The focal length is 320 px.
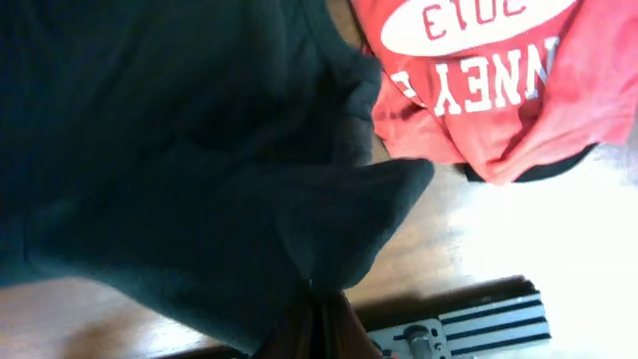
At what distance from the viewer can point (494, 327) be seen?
0.328m

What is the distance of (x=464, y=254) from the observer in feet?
1.101

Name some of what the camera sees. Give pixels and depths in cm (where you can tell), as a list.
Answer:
- black T-shirt (179, 150)
- red T-shirt (488, 80): 26.0 cm

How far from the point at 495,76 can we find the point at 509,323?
24.4 cm

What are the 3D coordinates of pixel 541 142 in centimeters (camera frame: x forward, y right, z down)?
(26.3, 18.5, -3.0)

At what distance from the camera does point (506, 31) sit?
0.256 m

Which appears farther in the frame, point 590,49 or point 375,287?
point 375,287

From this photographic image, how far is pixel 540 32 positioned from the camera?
0.822 feet

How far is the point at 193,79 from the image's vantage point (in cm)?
29.6

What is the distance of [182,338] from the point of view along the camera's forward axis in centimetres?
41.8

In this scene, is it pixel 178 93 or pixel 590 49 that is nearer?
pixel 590 49

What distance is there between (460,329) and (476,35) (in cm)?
28.3

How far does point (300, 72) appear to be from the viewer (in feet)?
0.938

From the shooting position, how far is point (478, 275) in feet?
1.112

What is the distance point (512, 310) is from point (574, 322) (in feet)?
0.249

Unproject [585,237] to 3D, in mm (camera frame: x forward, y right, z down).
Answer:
(313, 263, 58)

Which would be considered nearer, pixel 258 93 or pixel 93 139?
pixel 258 93

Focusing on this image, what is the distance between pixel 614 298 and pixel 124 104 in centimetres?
52.0
